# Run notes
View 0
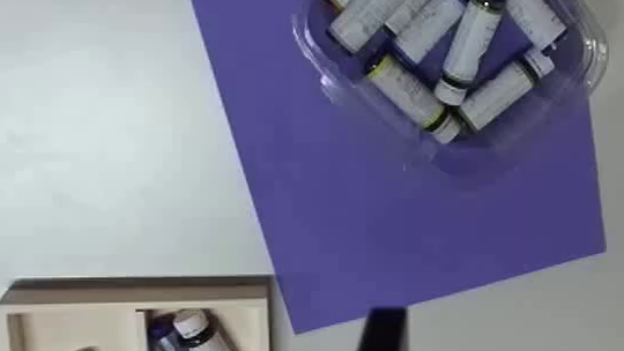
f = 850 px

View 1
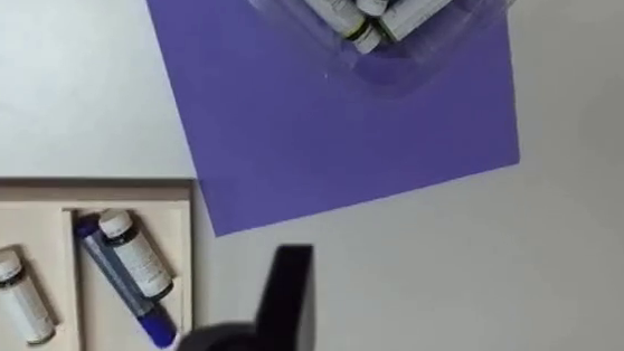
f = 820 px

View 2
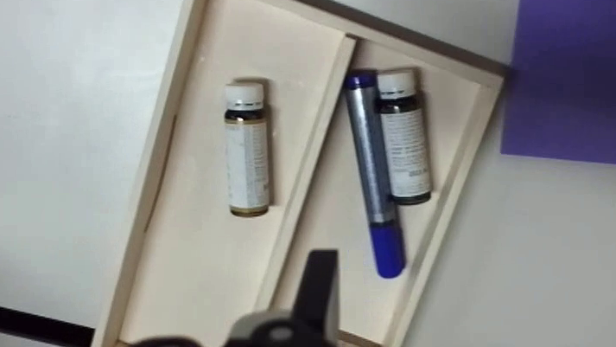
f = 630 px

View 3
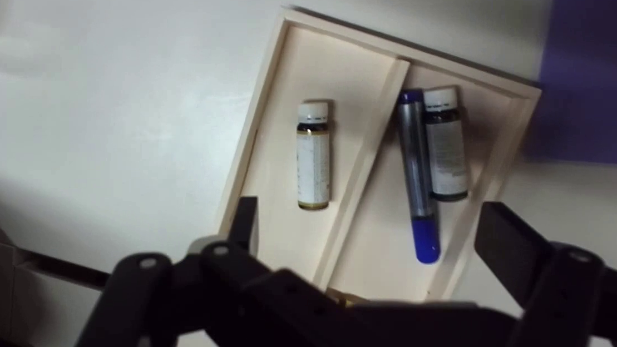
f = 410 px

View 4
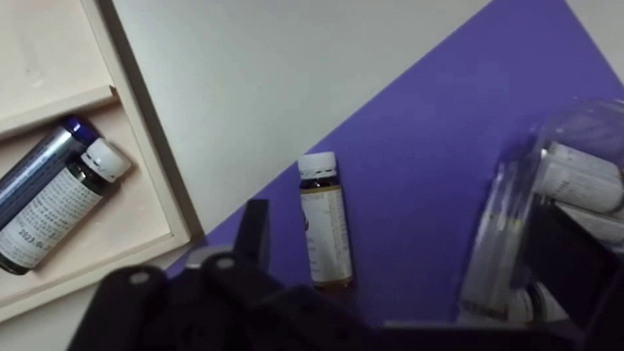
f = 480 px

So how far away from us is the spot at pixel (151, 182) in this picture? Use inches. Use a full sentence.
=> The z-distance from the camera to the spot at pixel (151, 182) is 10.5 in.
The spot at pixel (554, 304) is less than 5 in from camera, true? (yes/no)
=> no
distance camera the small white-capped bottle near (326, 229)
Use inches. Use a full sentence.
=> In camera coordinates, the small white-capped bottle near (326, 229) has a depth of 10.7 in.
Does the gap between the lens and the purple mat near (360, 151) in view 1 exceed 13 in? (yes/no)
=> yes
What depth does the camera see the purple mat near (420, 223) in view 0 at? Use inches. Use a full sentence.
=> Looking through the camera, the purple mat near (420, 223) in view 0 is about 25.4 in away.
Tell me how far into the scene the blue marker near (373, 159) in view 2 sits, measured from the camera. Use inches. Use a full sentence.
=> The range from the camera to the blue marker near (373, 159) in view 2 is 14.8 in.
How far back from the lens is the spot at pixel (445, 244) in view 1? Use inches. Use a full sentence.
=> The depth of the spot at pixel (445, 244) in view 1 is 27.7 in.
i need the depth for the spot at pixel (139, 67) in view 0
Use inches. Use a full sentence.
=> From the lens, the spot at pixel (139, 67) in view 0 is about 23.8 in away.
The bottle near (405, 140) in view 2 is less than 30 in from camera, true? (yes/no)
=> yes
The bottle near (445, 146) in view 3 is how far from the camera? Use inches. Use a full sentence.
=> The bottle near (445, 146) in view 3 is at a depth of 11.3 in.
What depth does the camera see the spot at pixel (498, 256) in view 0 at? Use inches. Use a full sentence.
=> Relative to the camera, the spot at pixel (498, 256) in view 0 sits at a depth of 25.9 in.
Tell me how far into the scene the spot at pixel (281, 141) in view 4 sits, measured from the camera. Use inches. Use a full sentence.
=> The distance from the camera to the spot at pixel (281, 141) in view 4 is 11.2 in.
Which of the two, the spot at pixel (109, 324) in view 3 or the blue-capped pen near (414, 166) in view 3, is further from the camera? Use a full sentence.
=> Of the spot at pixel (109, 324) in view 3 and the blue-capped pen near (414, 166) in view 3, the more remote from the camera is the blue-capped pen near (414, 166) in view 3.
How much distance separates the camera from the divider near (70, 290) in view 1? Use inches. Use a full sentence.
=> From the look of it, the divider near (70, 290) in view 1 is 26.0 in from the camera.
